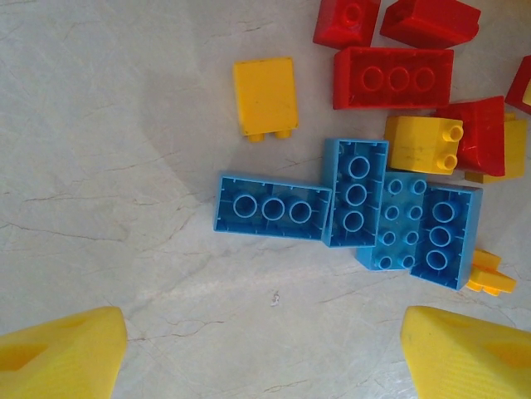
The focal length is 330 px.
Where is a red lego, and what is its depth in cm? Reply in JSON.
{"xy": [373, 78], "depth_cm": 17.9}
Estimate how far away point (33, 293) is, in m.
0.19
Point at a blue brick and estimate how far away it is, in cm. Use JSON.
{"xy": [354, 162], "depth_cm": 19.3}
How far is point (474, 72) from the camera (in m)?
0.21
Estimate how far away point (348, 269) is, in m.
0.23
